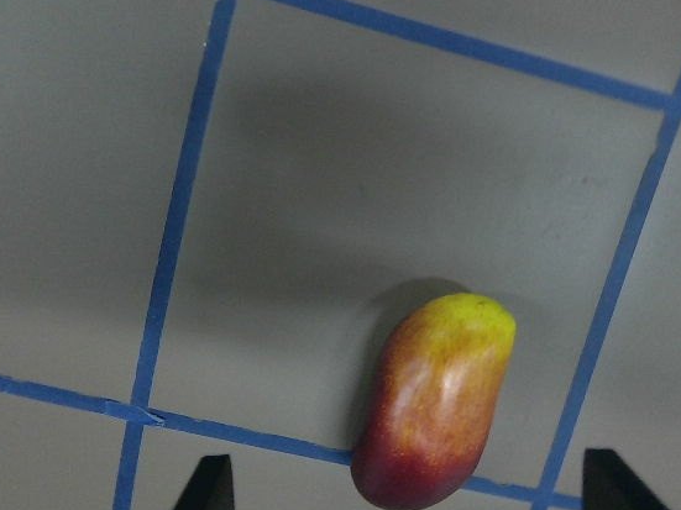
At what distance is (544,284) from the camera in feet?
0.94

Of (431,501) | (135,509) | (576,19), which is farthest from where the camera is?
(135,509)

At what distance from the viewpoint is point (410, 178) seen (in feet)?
0.90

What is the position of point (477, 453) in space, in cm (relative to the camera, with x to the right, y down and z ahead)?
(6.7, 9.8, 27.9)

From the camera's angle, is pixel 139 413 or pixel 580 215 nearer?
pixel 580 215

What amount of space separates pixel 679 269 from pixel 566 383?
0.08 m

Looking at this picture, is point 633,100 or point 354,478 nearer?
point 633,100

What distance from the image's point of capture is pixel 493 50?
0.866ft

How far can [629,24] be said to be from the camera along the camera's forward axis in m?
0.26

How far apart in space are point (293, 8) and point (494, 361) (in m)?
0.19

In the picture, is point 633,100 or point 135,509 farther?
point 135,509

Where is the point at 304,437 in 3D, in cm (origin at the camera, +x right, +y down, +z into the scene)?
(-1.9, 9.7, 30.3)

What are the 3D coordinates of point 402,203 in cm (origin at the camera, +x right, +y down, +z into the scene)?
(3.0, -2.5, 27.6)

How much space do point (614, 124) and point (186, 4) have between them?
0.21 meters

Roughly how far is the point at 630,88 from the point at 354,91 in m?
0.13

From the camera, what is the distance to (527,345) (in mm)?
296

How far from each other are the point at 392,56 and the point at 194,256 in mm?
133

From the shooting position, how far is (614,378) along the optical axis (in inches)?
11.84

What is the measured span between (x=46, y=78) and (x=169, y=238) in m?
0.09

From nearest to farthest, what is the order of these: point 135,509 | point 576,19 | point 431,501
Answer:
1. point 576,19
2. point 431,501
3. point 135,509

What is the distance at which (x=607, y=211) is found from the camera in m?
0.28

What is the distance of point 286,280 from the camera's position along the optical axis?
28.2cm

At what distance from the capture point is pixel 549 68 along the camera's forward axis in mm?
265
